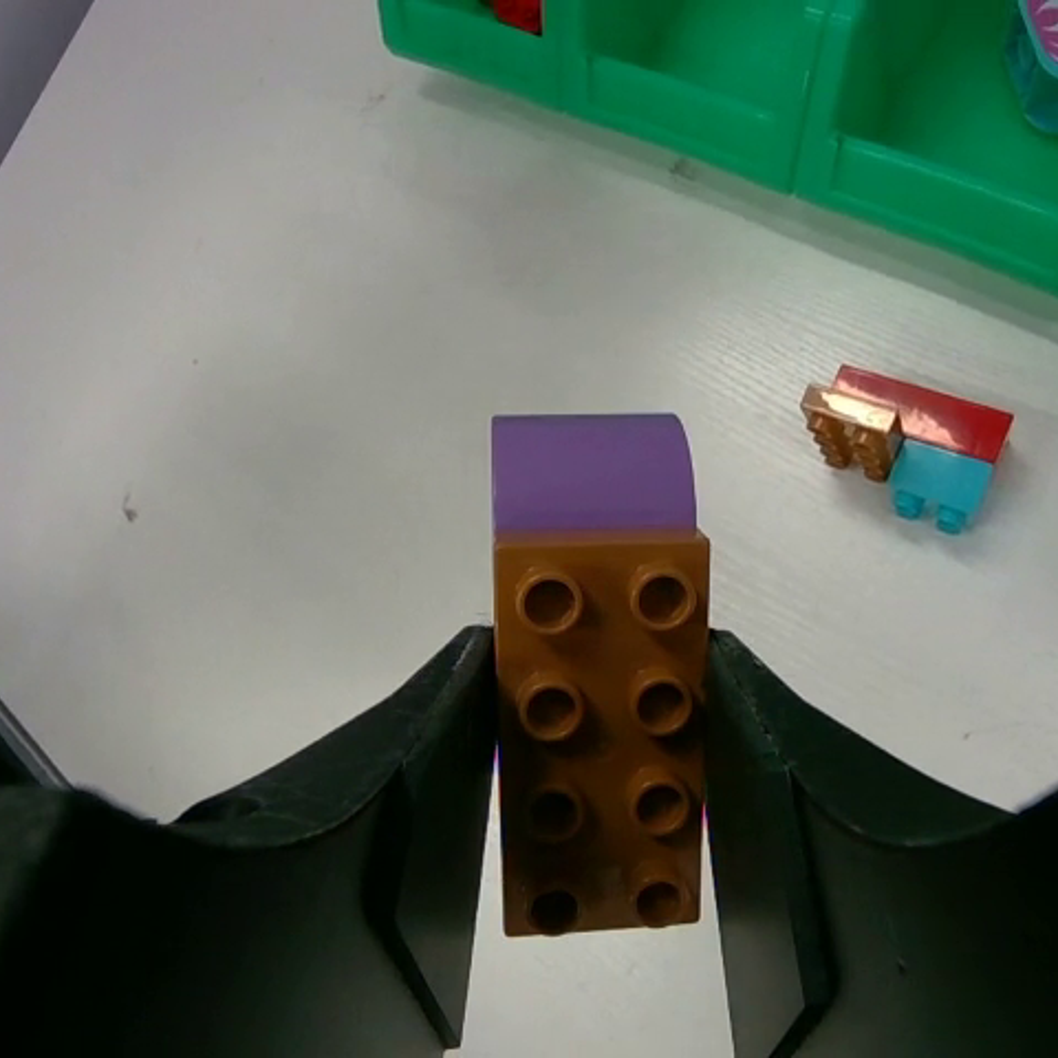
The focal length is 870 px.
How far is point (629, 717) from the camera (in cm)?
13.2
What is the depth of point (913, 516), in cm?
32.4
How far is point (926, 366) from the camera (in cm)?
34.3
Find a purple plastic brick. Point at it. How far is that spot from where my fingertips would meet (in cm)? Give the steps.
Where the fingertips would meet: pixel (596, 647), depth ≈ 14.9 cm
Purple plastic brick: pixel (567, 472), depth ≈ 13.9 cm
Forward = object depth − fingertip depth = 13.9 − 14.9 = -1.0 cm
Right of the fingertips ≈ -0.5 cm
Down from the fingertips ≈ -2.9 cm
Straight-line distance = √(forward² + right² + down²) = √((-1.0)² + (-0.5)² + (-2.9)²) = 3.1 cm
